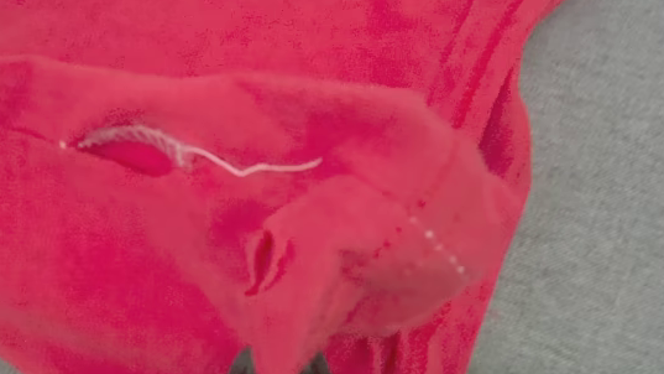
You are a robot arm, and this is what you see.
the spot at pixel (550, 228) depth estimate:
18.1 cm
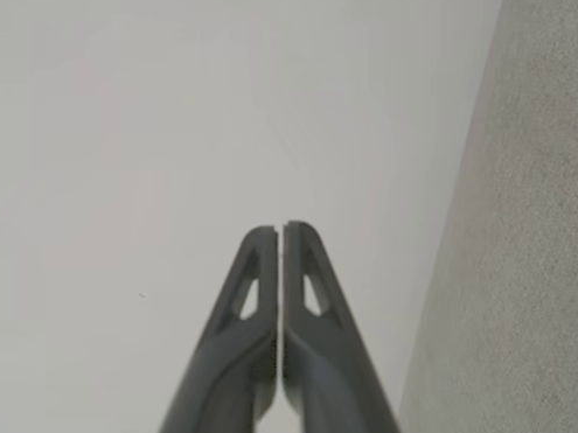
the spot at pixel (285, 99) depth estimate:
56.2 cm
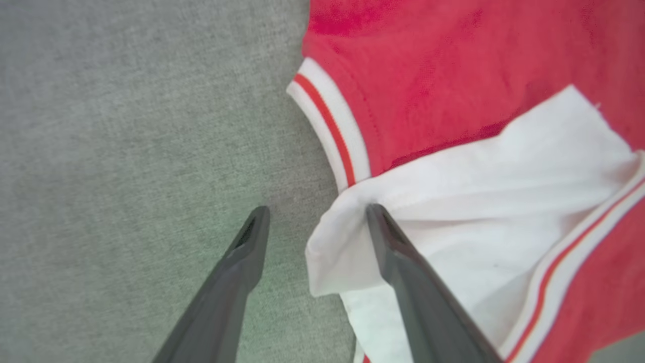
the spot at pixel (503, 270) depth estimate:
12.8 cm
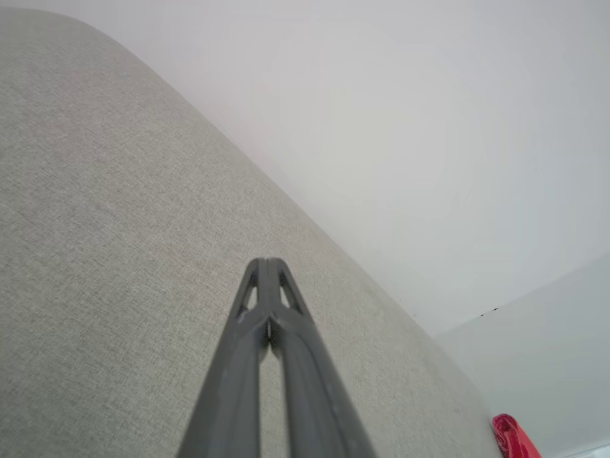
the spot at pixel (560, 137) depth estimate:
59.2 cm
